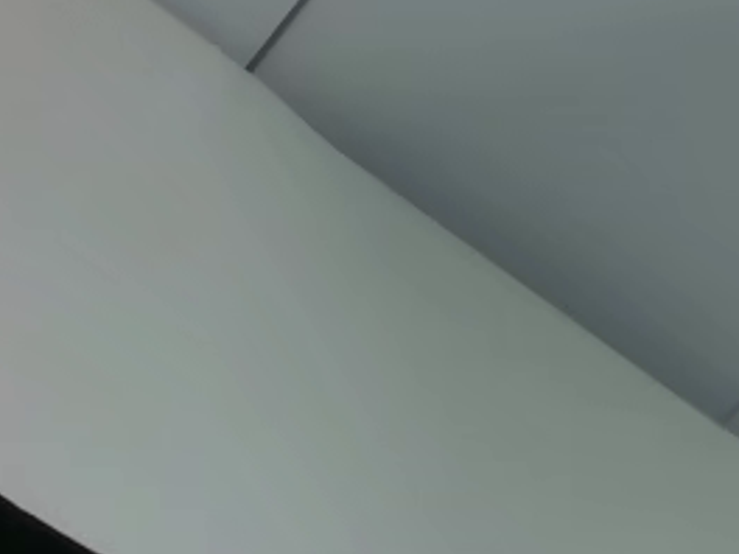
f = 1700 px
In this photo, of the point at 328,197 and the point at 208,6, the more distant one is the point at 208,6.
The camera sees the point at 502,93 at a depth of 36.4 inches.
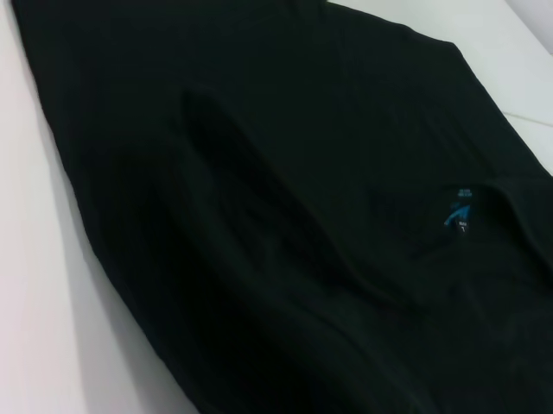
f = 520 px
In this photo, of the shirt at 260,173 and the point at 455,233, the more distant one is the point at 455,233.
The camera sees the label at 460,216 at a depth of 15.2 inches.
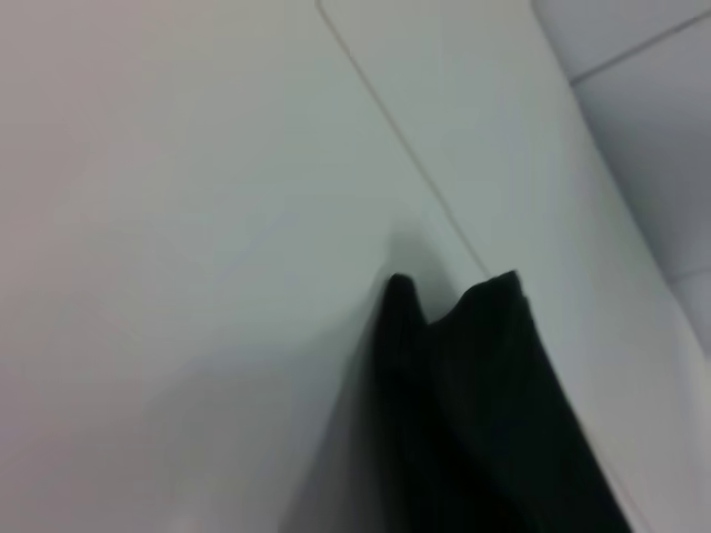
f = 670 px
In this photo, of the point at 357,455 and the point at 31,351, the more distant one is the point at 357,455.
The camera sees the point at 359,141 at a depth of 13.5 inches.
